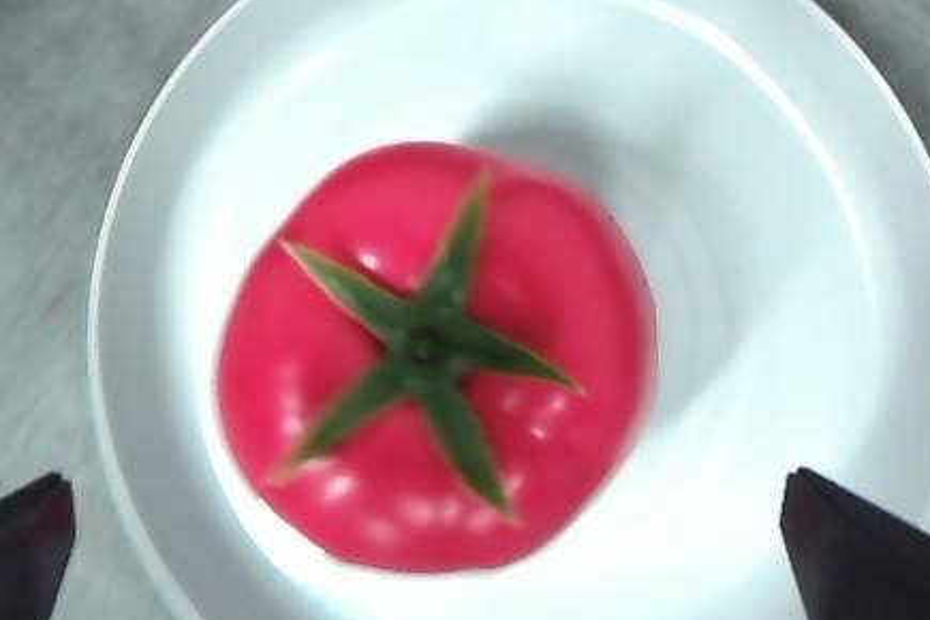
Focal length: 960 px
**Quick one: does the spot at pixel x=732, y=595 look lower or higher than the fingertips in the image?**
Lower.

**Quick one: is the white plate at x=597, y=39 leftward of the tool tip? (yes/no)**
No

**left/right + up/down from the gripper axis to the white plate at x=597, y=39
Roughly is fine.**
4 cm right, then 4 cm up.

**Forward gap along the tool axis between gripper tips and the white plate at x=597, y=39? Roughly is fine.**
Approx. 11 cm.

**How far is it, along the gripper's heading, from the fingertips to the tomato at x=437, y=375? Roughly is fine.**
3 cm forward.

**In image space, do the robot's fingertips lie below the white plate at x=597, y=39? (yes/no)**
Yes.

